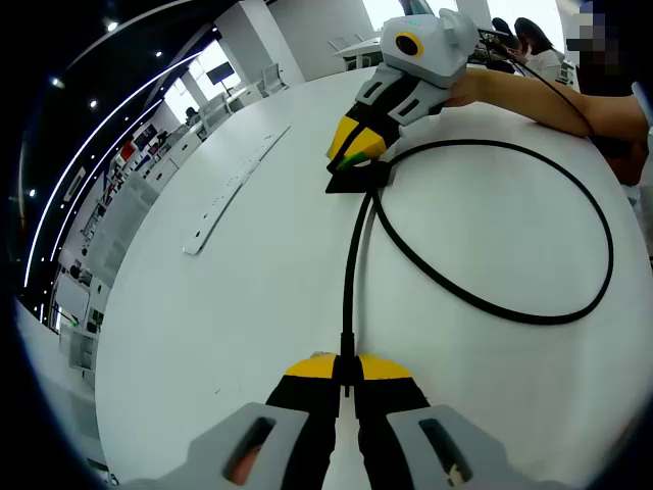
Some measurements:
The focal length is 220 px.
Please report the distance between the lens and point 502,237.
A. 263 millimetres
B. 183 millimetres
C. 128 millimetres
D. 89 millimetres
C.
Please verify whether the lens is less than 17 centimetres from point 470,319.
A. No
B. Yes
B.
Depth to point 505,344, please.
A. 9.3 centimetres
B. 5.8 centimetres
A.
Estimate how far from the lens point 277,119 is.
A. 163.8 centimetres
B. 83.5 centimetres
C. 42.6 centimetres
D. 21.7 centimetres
C.
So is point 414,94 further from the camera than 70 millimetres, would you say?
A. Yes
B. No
A.
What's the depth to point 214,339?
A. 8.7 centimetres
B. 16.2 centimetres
B.
